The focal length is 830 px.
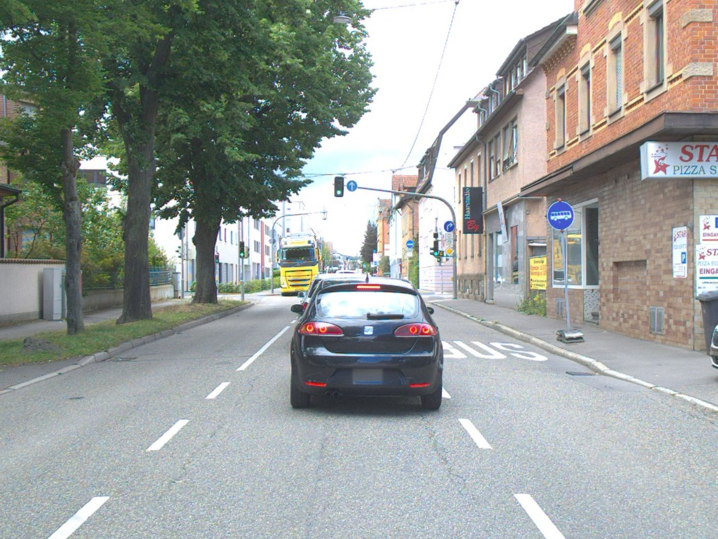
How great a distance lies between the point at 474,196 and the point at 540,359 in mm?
22538

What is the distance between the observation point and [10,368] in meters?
14.4

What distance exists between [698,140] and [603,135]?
18.5 ft

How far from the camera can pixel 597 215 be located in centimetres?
2199

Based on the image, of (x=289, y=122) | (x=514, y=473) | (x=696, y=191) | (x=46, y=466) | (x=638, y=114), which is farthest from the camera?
(x=289, y=122)

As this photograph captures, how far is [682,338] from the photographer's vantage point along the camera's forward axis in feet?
51.1

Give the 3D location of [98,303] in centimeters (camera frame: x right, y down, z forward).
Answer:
(-1017, 124, 3271)

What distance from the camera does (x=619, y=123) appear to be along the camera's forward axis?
62.8 feet

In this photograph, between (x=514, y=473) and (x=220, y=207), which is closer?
(x=514, y=473)

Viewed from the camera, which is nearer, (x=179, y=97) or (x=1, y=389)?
(x=1, y=389)

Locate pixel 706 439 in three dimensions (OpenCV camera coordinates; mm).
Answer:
(3357, 1567, 7973)

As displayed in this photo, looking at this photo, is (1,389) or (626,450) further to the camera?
(1,389)

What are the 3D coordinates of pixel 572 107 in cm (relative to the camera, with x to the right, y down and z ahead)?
(593, -428, 2301)

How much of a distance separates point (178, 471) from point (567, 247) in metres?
18.5

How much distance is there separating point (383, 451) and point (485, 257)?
30597 mm

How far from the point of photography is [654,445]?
7613mm

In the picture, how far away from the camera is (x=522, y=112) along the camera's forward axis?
97.0 feet

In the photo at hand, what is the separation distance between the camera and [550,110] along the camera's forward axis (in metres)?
25.5

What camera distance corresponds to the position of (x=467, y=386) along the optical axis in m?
11.6

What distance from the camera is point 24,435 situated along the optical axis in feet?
28.1

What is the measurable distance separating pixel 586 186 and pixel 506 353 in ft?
23.1

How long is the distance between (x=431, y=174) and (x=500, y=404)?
50949 millimetres

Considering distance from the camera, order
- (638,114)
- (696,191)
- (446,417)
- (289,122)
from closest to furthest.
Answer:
1. (446,417)
2. (696,191)
3. (638,114)
4. (289,122)
